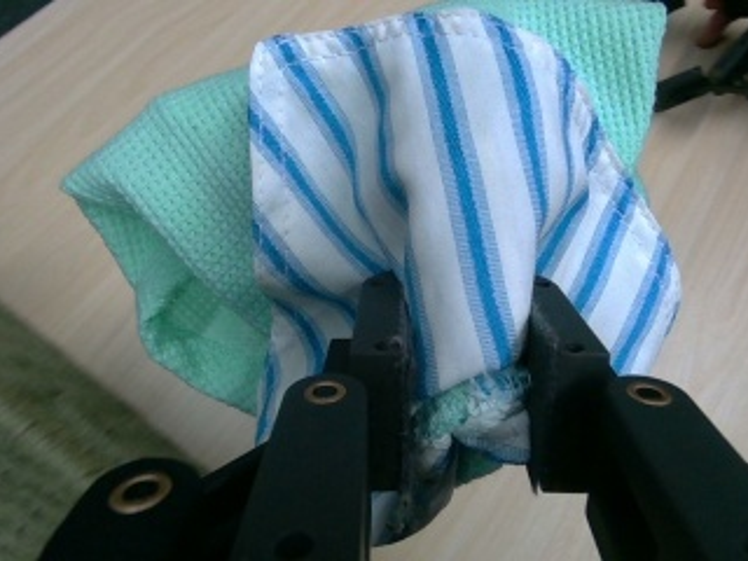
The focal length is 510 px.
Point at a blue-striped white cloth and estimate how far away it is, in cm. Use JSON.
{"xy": [440, 176], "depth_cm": 8.5}
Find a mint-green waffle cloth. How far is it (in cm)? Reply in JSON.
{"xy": [157, 188], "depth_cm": 11.1}
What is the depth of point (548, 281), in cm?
9.7
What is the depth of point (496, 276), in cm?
8.5
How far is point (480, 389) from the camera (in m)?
0.086
